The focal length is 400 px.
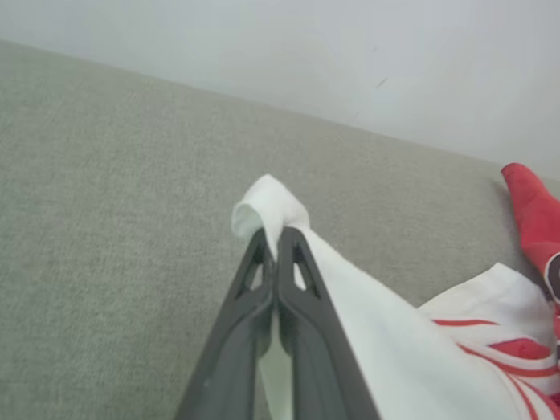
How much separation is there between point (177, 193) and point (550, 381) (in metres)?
0.199

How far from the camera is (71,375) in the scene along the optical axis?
0.131 m

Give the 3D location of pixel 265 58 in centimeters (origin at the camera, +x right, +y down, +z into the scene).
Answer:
(-1.9, -18.6, 47.6)

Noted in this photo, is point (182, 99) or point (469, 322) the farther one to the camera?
point (182, 99)

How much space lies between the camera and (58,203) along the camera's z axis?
17.7 centimetres

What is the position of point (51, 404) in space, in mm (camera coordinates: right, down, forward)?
(-74, 63, 124)

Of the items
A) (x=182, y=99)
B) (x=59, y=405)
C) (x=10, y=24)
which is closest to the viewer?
(x=59, y=405)

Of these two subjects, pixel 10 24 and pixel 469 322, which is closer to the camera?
pixel 469 322

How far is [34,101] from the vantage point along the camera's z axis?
226 millimetres

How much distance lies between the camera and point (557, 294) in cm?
22.9

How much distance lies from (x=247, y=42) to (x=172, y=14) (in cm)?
8.9

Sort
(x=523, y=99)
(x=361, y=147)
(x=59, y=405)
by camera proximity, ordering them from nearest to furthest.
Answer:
(x=59, y=405)
(x=361, y=147)
(x=523, y=99)

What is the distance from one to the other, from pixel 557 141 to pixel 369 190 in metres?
0.554

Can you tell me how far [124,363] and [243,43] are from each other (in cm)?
40.7

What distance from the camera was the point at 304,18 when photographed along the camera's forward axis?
451mm

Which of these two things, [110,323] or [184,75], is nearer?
[110,323]

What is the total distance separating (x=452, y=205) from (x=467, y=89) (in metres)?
0.321

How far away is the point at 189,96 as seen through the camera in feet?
0.974

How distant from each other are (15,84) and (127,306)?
0.173 meters

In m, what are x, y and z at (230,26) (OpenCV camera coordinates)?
(-0.058, -0.211, 0.443)

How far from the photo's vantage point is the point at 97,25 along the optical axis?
0.416m

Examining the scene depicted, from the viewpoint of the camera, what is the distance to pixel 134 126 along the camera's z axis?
23.9 centimetres

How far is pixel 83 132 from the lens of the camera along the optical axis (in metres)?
0.218
